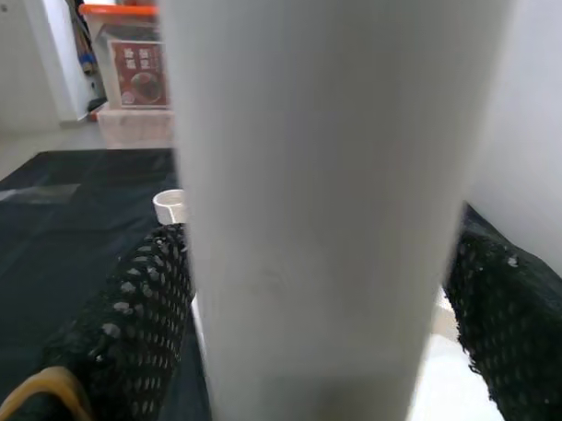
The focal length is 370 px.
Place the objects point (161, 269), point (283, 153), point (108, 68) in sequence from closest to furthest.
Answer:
point (283, 153), point (161, 269), point (108, 68)

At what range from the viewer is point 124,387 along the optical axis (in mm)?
58

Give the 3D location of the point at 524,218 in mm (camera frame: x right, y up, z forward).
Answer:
(321, -11, 479)

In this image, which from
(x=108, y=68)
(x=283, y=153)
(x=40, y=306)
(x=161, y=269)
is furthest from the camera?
(x=108, y=68)

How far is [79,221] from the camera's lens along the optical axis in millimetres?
544

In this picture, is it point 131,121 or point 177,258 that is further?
point 131,121

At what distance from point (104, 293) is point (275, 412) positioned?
0.037 meters

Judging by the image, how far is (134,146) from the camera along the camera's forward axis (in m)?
1.079

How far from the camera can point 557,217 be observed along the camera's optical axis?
1.420 ft

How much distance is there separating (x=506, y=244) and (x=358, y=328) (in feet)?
0.135

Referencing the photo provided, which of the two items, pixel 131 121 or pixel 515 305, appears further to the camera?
pixel 131 121

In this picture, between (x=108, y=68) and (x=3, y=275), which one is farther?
(x=108, y=68)

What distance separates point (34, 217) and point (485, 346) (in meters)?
0.630

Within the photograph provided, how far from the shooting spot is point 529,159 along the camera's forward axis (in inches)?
18.44

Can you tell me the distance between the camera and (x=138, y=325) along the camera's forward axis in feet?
0.206

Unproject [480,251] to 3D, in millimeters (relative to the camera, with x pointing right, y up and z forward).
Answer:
(42, -9, 77)

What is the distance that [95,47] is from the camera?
102.5cm

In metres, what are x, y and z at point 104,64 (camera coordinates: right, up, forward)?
(-0.491, 0.409, 1.041)

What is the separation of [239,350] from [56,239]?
530 mm

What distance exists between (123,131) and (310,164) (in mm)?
1130

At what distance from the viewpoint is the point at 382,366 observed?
0.209ft

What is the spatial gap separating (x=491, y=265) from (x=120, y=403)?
7.1cm

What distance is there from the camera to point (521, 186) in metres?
0.482
